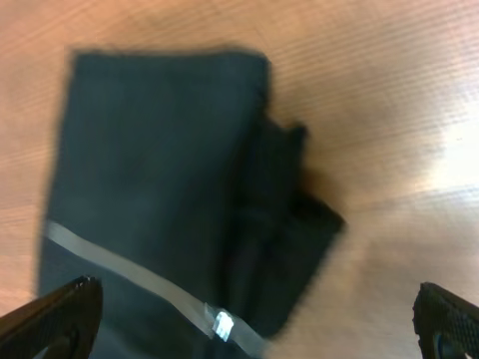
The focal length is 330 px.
In the photo, the cloth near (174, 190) is found to the left of the gripper.
The cloth lies ahead of the gripper tips, along the gripper axis, by 6 cm.
